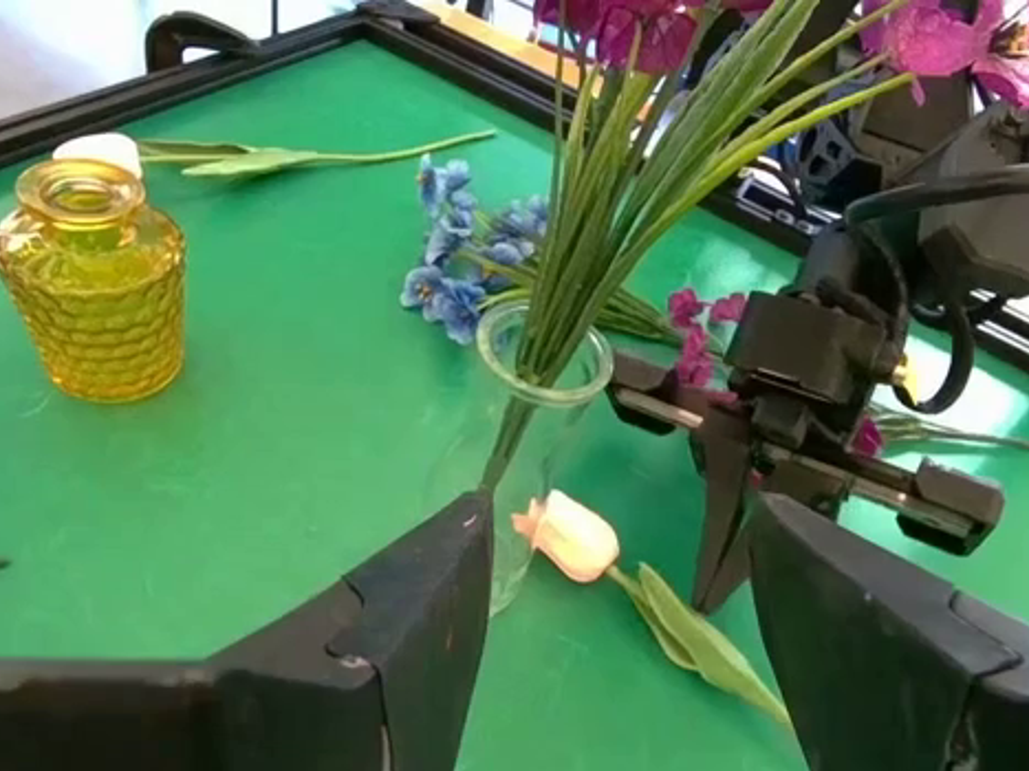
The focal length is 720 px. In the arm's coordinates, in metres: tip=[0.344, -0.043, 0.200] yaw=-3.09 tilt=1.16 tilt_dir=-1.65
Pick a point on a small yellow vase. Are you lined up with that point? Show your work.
Small yellow vase: pixel (91, 274)
Spot straight below the gripper: below the picture
Offset right in the picture ≈ -0.165 m
Offset up in the picture ≈ 0.183 m
Picture right, in the arm's axes = (cos(yaw), sin(yaw)) = (cos(-3.09), sin(-3.09)) = (-0.999, -0.052)
Picture up, in the arm's axes = (-sin(yaw), cos(yaw)) = (0.052, -0.999)
Move = offset right * picture right + offset up * picture up = -0.165 * (-0.999, -0.052) + 0.183 * (0.052, -0.999) = (0.174, -0.174) m
Goal = tip + move = (0.344, -0.043) + (0.174, -0.174) = (0.518, -0.217) m
Distance to move = sqrt(0.174^2 + (-0.174)^2) = 0.246 m
Lined up (within 0.02 m)? 0.246 >= 0.02, so no
